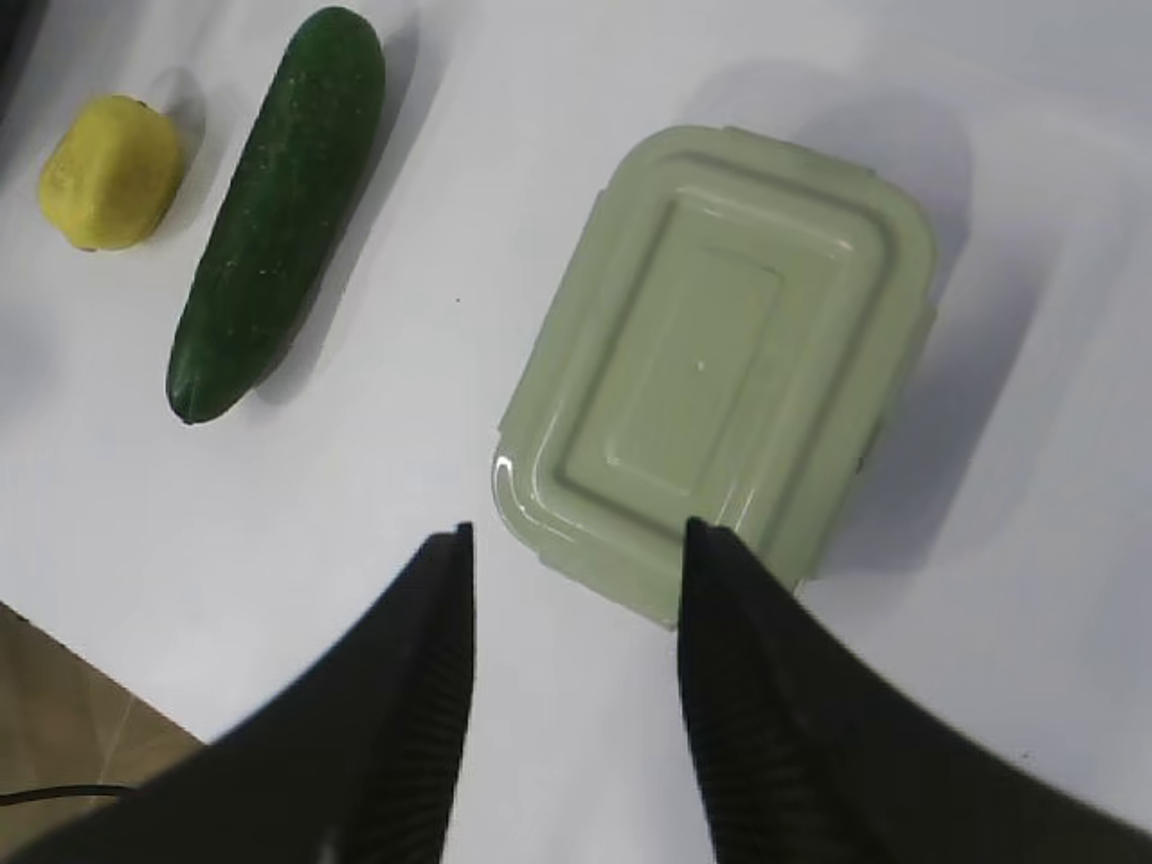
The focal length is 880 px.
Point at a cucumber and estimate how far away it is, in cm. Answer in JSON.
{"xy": [290, 197], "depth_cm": 34.2}
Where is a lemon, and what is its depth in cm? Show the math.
Pixel: (114, 171)
Edges: (70, 240), (155, 113)
Apparent span = sqrt((155 - 70)^2 + (240 - 113)^2) = 153 px
Actual span ≈ 6.5 cm
Depth = focal length * actual span / apparent span = 880 * 6.5 / 153 = 37.4 cm
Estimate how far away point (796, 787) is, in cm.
6.8
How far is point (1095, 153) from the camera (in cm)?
28.3
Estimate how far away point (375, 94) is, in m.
0.349
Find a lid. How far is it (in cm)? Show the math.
Pixel: (738, 323)
Edges: (615, 600), (811, 153)
Apparent span = sqrt((811 - 615)^2 + (600 - 153)^2) = 488 px
Actual span ≈ 14.1 cm
Depth = focal length * actual span / apparent span = 880 * 14.1 / 488 = 25.4 cm
